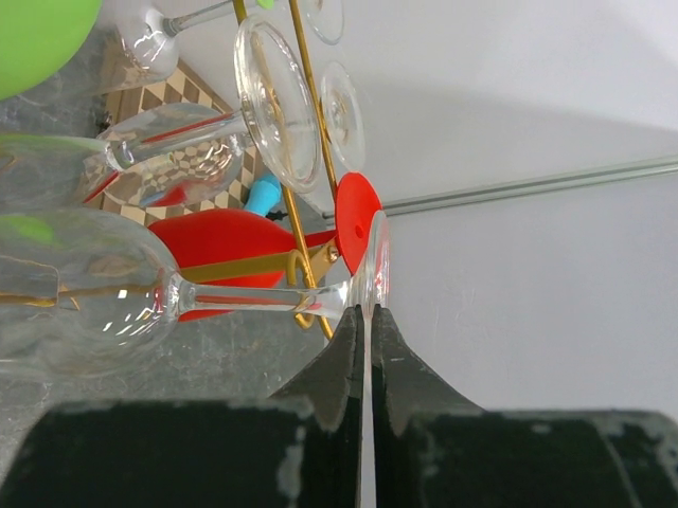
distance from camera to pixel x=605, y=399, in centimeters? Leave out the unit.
81.9
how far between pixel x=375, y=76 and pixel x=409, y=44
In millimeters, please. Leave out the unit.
77
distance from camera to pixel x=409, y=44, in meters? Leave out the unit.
0.621
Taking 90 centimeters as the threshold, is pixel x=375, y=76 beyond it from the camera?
no
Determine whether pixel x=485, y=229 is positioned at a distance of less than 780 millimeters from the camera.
no
